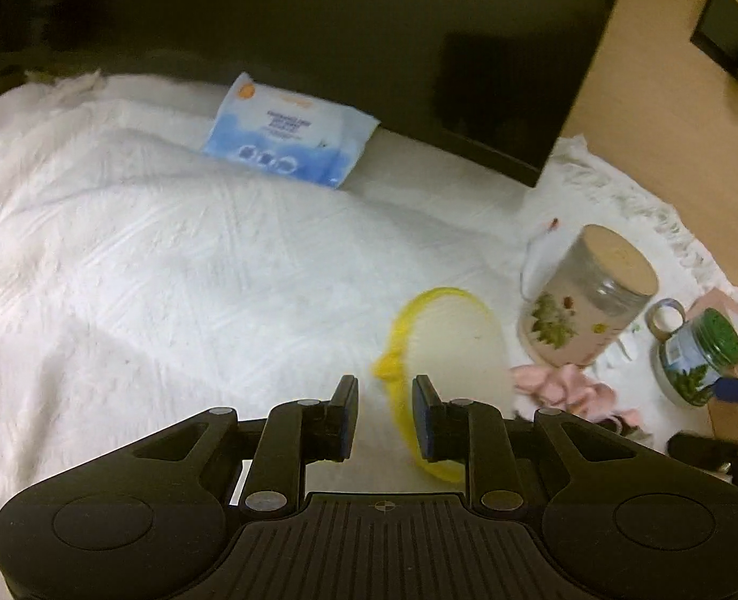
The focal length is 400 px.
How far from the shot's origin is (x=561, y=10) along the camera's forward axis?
218mm

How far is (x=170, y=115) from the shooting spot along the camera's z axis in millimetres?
293

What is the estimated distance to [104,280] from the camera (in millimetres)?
214

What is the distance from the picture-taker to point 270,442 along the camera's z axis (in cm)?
8.3

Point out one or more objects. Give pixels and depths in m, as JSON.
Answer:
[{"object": "green lid", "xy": [720, 335], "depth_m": 0.266}, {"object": "dark screen", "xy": [328, 15], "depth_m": 0.259}, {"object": "white blanket", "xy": [167, 255], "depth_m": 0.224}, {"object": "blue wipes pack", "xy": [289, 129], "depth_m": 0.303}, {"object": "tan lid", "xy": [621, 259], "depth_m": 0.246}]

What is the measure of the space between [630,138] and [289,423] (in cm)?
47.5

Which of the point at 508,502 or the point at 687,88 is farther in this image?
the point at 687,88

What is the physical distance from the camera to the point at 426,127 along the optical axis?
30.8 cm

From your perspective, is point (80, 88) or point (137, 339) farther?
point (80, 88)

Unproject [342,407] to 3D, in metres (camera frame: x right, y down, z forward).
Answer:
(-0.007, 0.029, 0.107)

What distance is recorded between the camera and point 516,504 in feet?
0.194

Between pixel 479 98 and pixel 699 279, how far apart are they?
14.77 inches

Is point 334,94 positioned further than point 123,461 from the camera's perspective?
Yes

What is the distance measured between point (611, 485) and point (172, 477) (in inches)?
3.21

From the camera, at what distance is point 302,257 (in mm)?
248

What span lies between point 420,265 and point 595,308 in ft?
0.413

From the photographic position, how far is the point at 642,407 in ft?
0.965

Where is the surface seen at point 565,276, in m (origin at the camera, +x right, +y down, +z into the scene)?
(0.139, -0.016, 0.263)
